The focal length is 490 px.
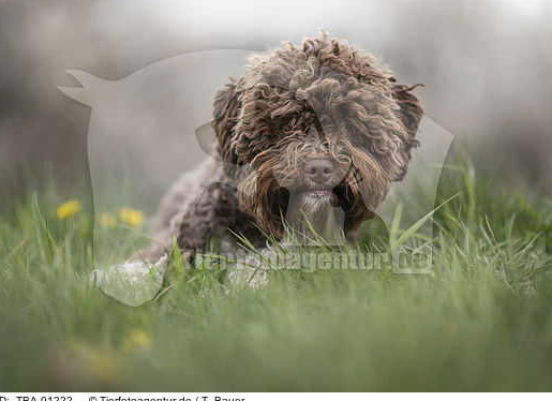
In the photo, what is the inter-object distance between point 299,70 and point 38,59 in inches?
88.7

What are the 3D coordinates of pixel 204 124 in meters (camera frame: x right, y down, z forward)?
(-0.43, -0.46, 2.90)

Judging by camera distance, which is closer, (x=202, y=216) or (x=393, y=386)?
(x=393, y=386)

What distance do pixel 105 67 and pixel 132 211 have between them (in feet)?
2.96

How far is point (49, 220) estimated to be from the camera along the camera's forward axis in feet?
12.2

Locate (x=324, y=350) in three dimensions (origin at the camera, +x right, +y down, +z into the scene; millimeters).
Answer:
(172, 535, 1747)

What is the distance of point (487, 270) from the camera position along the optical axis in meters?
2.45

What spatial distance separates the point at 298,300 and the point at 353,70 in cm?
131

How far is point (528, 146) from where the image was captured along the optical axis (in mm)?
4622

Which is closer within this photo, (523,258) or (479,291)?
(479,291)

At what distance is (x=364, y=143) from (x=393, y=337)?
1242 mm

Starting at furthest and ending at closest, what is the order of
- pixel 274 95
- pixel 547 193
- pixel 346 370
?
1. pixel 547 193
2. pixel 274 95
3. pixel 346 370

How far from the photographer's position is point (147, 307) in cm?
240

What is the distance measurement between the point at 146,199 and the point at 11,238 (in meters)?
1.21

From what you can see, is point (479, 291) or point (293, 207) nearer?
point (479, 291)

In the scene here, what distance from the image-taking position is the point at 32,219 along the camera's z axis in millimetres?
3324

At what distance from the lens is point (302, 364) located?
1.70 meters

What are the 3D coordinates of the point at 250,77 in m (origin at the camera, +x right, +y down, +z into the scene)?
(-0.15, -0.71, 2.79)

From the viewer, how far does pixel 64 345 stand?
1819mm

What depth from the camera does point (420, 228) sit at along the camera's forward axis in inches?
122

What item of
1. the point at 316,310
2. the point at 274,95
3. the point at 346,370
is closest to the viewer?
the point at 346,370

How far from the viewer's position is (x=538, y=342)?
6.23 feet

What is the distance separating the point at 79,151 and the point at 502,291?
3.43 metres
